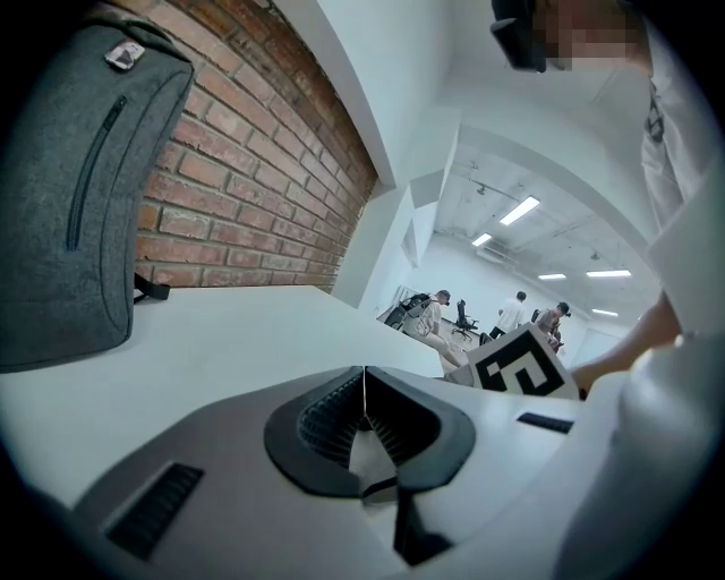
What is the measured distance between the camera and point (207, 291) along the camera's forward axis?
32.6 centimetres

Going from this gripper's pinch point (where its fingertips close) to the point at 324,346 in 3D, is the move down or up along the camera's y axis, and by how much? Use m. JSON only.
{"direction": "down", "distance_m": 0.080}

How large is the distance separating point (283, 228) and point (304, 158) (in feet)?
0.777

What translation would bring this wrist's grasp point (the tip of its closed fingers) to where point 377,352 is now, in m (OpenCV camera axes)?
(0.030, 0.125, 0.327)

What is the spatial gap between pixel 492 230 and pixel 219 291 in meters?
5.621

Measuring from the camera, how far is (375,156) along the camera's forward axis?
66.7 cm

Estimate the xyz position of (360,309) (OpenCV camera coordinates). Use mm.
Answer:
(-17, 146, 1040)

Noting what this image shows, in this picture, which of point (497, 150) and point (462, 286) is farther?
point (462, 286)

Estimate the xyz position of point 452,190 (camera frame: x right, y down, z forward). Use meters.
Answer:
(1.962, -2.108, 3.246)

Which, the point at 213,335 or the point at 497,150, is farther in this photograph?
the point at 497,150

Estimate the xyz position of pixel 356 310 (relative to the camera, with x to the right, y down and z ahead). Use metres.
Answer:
(-0.031, 0.104, 0.705)

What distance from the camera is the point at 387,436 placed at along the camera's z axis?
75 millimetres

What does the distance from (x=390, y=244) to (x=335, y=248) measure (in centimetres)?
34.2

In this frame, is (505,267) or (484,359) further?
(505,267)

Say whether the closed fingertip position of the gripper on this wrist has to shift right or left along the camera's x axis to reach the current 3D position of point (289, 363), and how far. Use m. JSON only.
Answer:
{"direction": "left", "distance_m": 0.133}

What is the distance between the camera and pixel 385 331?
61.8 centimetres

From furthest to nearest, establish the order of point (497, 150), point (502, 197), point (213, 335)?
point (502, 197), point (497, 150), point (213, 335)

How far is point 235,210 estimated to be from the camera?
0.347 metres

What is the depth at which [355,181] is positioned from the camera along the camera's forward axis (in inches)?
29.71

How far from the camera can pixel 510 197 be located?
2426 mm

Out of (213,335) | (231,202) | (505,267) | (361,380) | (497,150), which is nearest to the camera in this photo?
(361,380)

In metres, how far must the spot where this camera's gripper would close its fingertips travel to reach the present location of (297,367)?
0.208

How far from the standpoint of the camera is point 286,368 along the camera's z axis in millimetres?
245

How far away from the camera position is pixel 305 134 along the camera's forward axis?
402 mm

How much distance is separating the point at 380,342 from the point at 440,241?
500.6cm

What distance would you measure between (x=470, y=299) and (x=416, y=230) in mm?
3778

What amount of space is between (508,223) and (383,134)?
13.556 feet
